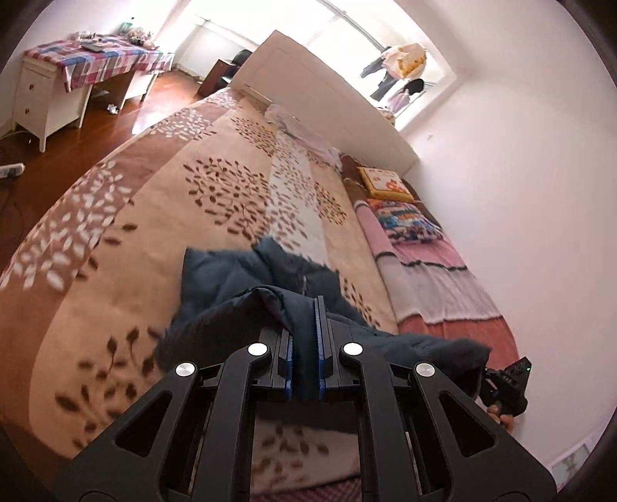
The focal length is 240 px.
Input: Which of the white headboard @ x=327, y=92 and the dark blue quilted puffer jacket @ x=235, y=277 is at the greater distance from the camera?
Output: the white headboard
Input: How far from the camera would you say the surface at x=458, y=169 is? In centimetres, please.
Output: about 157.4 cm
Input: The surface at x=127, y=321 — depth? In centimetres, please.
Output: about 25.6 cm
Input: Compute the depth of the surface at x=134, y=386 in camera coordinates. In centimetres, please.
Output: about 20.4 cm
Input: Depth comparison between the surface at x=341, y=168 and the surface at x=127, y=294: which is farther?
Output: the surface at x=341, y=168
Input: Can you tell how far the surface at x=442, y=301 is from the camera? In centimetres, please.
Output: about 88.9 cm
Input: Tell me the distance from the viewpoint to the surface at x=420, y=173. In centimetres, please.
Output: about 194.1 cm
